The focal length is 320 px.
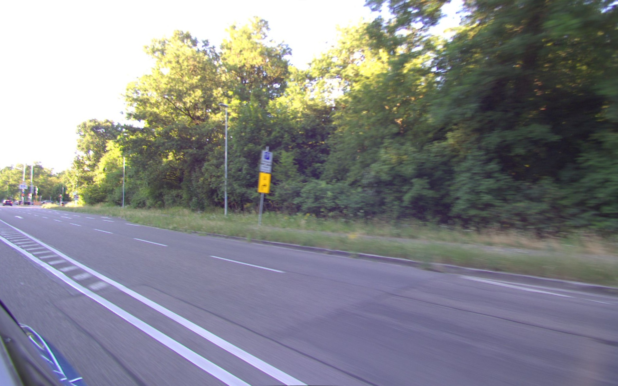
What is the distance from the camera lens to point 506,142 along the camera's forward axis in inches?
519

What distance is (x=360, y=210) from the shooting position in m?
16.4

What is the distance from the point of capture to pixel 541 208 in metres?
11.2

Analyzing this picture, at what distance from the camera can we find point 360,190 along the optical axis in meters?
17.4

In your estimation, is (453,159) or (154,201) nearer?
(453,159)

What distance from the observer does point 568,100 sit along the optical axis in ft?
42.1

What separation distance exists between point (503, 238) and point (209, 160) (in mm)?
22634

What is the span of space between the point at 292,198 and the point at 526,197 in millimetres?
12423

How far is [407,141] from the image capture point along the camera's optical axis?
17.4 meters

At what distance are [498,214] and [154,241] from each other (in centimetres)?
1345

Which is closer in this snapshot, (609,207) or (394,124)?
(609,207)

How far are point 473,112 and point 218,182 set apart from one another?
19949 millimetres

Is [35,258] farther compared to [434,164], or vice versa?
[434,164]

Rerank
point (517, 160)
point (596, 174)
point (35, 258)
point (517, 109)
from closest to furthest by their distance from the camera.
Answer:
point (35, 258) → point (596, 174) → point (517, 109) → point (517, 160)

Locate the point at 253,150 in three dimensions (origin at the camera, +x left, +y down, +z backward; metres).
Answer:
(3.81, -3.05, -24.05)

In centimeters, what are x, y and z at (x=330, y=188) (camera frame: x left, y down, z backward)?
(-147, -18, -1806)

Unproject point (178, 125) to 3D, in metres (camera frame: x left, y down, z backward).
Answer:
(11.32, -5.85, -29.01)

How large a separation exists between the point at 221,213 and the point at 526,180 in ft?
70.9

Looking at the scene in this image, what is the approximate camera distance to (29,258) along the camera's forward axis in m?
7.79

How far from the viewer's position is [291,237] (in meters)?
12.2

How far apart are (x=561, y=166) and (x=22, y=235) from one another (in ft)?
75.6

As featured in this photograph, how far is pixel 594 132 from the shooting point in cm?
1232

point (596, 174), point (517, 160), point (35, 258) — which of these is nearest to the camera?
point (35, 258)
